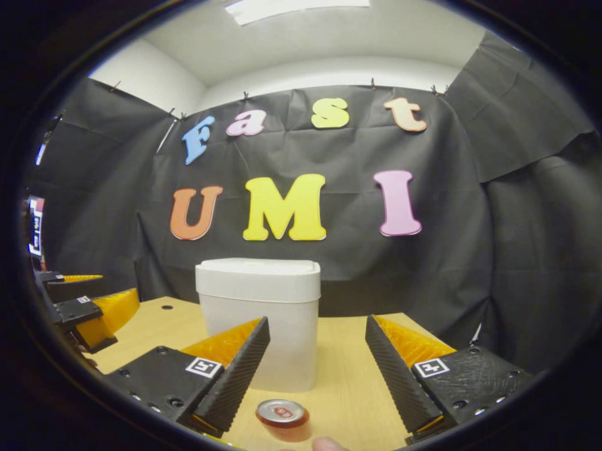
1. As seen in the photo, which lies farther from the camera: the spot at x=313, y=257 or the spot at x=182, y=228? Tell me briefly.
My answer is the spot at x=182, y=228.
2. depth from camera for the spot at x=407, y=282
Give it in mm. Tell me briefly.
Approximately 659 mm.
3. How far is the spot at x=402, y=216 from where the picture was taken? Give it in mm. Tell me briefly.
673 mm from the camera.
